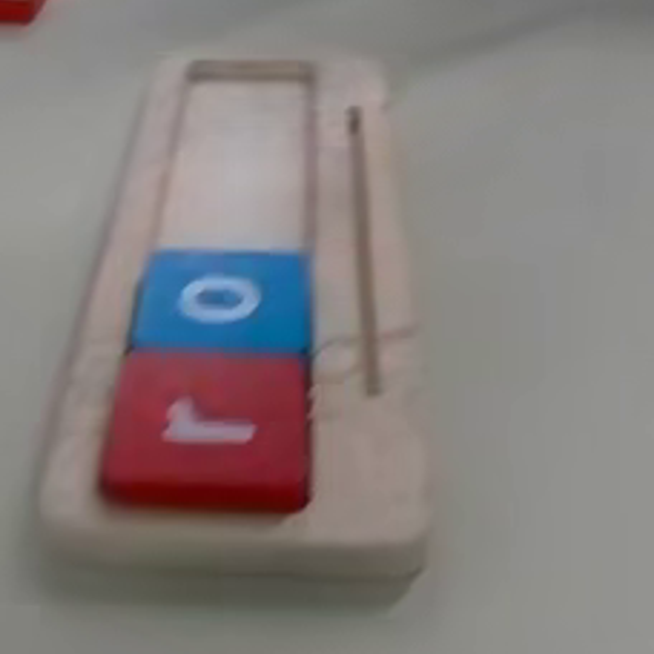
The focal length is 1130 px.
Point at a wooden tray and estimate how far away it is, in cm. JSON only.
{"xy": [359, 529], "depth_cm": 16.2}
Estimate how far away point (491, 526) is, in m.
0.181
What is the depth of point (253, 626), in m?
0.168
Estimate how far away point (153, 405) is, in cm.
17.9
